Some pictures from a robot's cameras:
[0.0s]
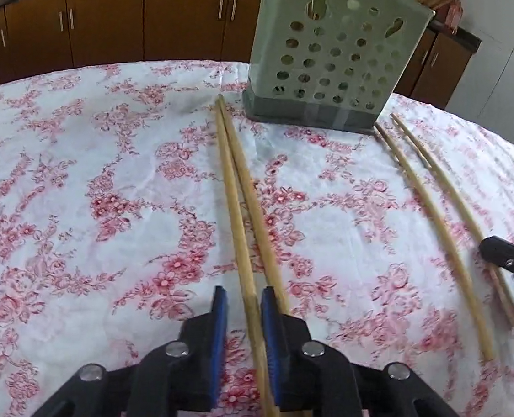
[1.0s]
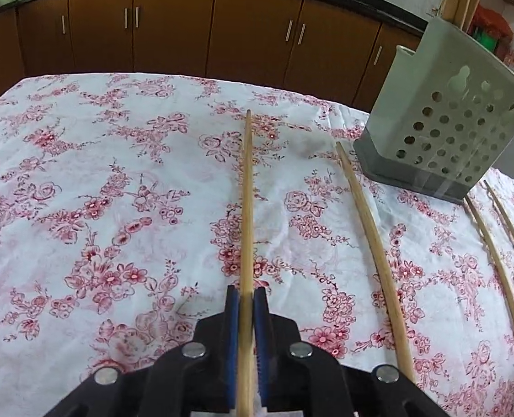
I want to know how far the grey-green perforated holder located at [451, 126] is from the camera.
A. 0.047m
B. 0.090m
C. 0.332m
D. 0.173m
D
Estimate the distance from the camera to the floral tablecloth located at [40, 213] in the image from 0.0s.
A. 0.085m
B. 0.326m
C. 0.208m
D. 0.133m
D
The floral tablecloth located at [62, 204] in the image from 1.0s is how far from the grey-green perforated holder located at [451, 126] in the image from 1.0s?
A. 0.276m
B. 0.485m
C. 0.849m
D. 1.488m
A
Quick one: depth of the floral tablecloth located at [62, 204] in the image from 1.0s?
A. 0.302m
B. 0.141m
B
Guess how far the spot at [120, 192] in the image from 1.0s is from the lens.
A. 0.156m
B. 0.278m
A
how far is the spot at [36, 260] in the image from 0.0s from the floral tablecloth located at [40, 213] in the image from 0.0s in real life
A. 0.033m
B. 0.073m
A
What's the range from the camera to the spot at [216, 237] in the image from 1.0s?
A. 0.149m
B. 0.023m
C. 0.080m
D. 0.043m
A
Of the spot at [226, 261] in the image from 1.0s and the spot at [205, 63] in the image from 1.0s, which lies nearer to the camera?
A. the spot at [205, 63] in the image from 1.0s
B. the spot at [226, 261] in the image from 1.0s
B
